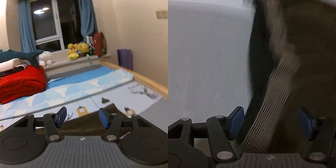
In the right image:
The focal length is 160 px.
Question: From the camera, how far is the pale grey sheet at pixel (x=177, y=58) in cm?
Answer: About 25.1 centimeters.

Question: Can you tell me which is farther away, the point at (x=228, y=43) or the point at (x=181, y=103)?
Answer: The point at (x=228, y=43).

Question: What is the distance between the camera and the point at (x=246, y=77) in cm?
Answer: About 25.3 centimeters.

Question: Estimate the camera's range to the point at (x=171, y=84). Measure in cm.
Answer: About 23.7 centimeters.

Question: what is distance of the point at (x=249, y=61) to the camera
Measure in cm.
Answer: About 26.2 centimeters.

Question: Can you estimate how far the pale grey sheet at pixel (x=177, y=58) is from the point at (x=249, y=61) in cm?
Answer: About 12.8 centimeters.

